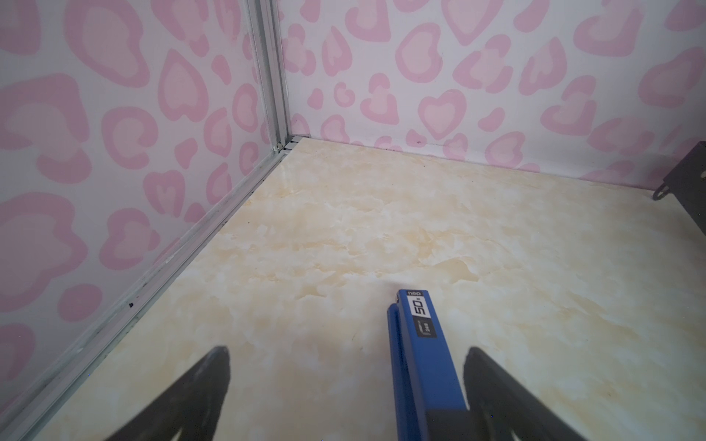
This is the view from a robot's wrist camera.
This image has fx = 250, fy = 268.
Based on this photo, what's the distance between the blue stapler at (421, 355) and point (315, 177)?

0.273 m

Estimate the camera's range to point (621, 251).

0.271 m

Determine the additional camera distance of point (296, 73) over the blue stapler at (421, 355).

0.288 m

Give the depth of point (192, 263) relative to the camera.

0.253 m

point (315, 177) or point (402, 326) nearer to camera

point (402, 326)

